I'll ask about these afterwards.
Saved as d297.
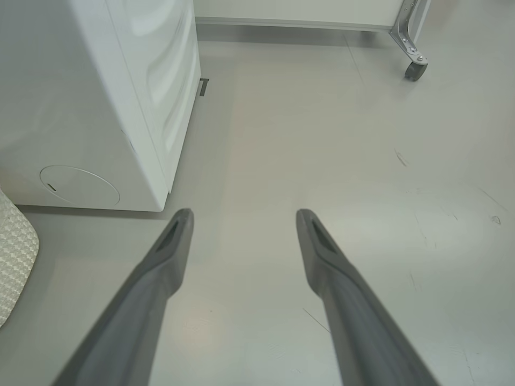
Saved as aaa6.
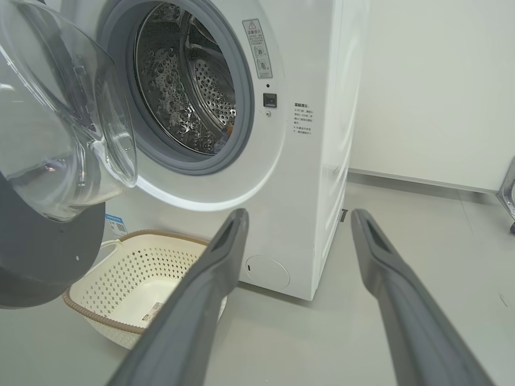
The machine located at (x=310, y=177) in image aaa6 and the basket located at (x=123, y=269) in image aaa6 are 514 millimeters apart.
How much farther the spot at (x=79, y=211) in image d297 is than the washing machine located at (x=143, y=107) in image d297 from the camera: 111 millimeters.
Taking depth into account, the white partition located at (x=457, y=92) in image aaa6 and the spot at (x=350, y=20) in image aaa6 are 652 millimeters apart.
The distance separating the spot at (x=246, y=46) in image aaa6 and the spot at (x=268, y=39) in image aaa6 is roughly 40 millimeters.
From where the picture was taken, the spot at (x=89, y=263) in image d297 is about 396 millimeters away.
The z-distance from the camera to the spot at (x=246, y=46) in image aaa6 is 421 millimeters.
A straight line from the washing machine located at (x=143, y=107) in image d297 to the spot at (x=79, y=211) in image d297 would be 256 millimeters long.
